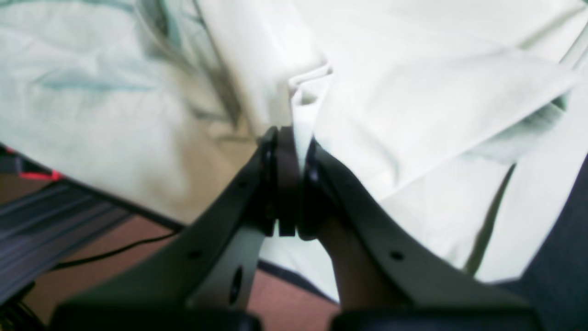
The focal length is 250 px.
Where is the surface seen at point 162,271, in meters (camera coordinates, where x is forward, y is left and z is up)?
(0.053, 0.028, -0.022)

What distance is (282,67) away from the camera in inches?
5.55

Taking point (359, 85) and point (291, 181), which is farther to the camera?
point (359, 85)

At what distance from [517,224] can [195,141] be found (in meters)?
0.22

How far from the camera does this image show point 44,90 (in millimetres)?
173

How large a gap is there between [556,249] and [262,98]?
222mm

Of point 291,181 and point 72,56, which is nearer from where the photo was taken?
point 291,181

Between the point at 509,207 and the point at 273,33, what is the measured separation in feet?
0.61

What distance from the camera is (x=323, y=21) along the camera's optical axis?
0.15 meters

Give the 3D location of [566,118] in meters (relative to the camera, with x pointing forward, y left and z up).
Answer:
(0.145, -0.160, 0.028)

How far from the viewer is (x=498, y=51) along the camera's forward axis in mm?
140

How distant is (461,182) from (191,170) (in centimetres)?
18.2

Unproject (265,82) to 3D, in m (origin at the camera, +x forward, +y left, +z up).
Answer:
(0.141, 0.016, 0.046)

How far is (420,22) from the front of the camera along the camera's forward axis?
14.0cm

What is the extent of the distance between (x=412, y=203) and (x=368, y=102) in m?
0.08

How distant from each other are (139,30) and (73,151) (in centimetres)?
10.2

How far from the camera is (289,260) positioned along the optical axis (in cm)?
19.1

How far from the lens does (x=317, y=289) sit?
19.5cm

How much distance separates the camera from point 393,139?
148mm

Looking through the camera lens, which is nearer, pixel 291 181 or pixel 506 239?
pixel 291 181

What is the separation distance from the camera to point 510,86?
14.1 centimetres
